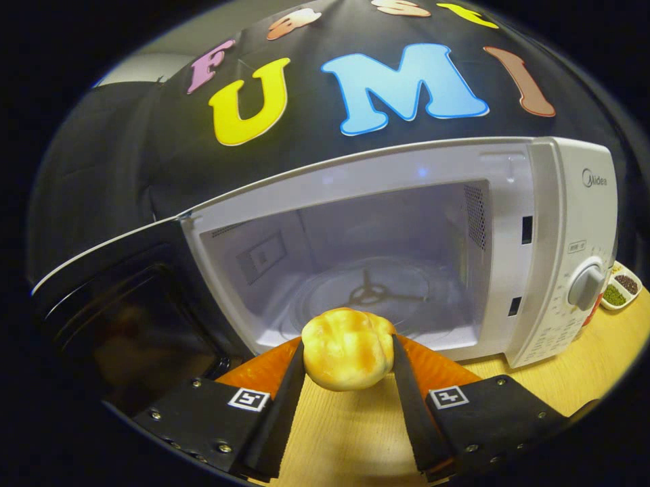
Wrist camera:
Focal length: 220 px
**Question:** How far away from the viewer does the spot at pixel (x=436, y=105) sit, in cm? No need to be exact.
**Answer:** The depth is 33 cm.

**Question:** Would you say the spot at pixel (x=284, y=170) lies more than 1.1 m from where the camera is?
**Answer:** no

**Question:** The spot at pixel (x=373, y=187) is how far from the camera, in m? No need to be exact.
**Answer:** 0.13 m from the camera.

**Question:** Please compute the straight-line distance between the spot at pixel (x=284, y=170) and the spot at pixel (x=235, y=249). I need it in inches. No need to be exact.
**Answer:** Looks like 12 in.

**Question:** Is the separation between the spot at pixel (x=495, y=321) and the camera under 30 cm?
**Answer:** yes

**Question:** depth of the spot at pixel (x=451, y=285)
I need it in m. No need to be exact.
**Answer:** Roughly 0.26 m from the viewpoint.

